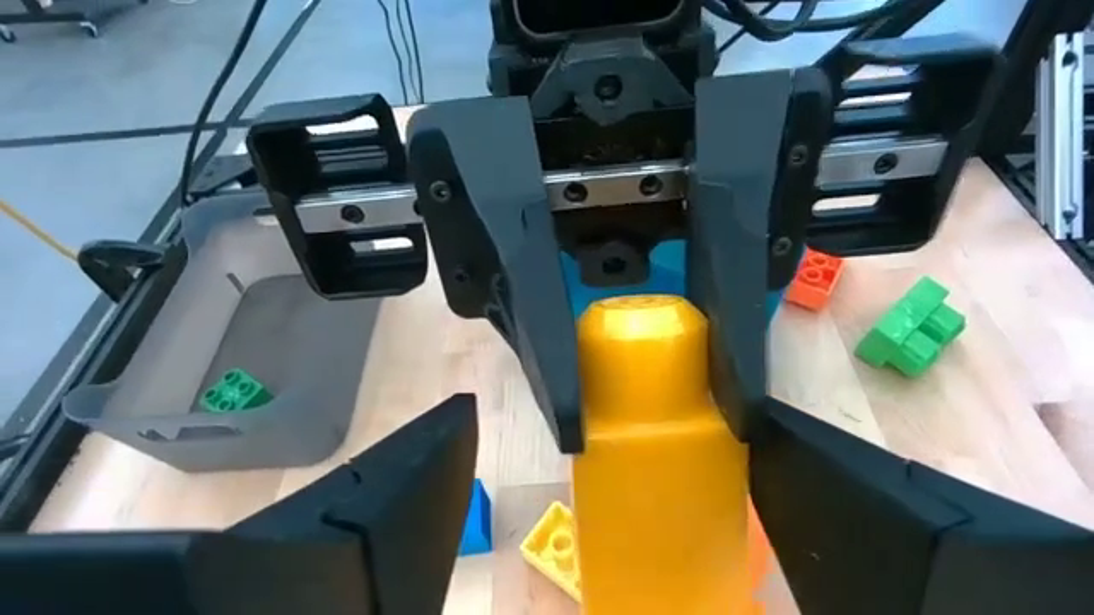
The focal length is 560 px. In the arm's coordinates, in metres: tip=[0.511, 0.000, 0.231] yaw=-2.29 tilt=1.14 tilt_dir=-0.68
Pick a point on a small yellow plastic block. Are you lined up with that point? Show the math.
Small yellow plastic block: at (549, 545)
Spot straight below the gripper: (602, 409)
Error right in the image: about -0.030 m
Error up in the image: about 0.054 m (measured parallel to the ground, though from here the point appears below the landing spot)
Image right, in the arm's axes = (cos(yaw), sin(yaw)) = (cos(-2.29), sin(-2.29)) = (-0.659, -0.752)
Image up, in the arm's axes = (-sin(yaw), cos(yaw)) = (0.752, -0.659)
Move = error right * image right + error up * image up = -0.030 * (-0.659, -0.752) + 0.054 * (0.752, -0.659) = (0.060, -0.013) m
New position = tip + move = (0.511, 0.000) + (0.060, -0.013) = (0.571, -0.013) m
Distance to move = sqrt(0.060^2 + (-0.013)^2) = 0.061 m
Lined up (within 0.02 m)? 0.061 >= 0.02, so no
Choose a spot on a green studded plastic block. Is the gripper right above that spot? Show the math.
Green studded plastic block: at (910, 335)
Spot straight below the gripper: (602, 409)
Error right in the image: about 0.198 m
Error up in the image: about 0.170 m
Image right, in the arm's axes = (cos(yaw), sin(yaw)) = (cos(-2.29), sin(-2.29)) = (-0.659, -0.752)
Image up, in the arm's axes = (-sin(yaw), cos(yaw)) = (0.752, -0.659)
Move = error right * image right + error up * image up = 0.198 * (-0.659, -0.752) + 0.170 * (0.752, -0.659) = (-0.003, -0.261) m
New position = tip + move = (0.511, 0.000) + (-0.003, -0.261) = (0.508, -0.261) m
Distance to move = sqrt((-0.003)^2 + (-0.261)^2) = 0.261 m
Lined up (within 0.02 m)? 0.261 >= 0.02, so no
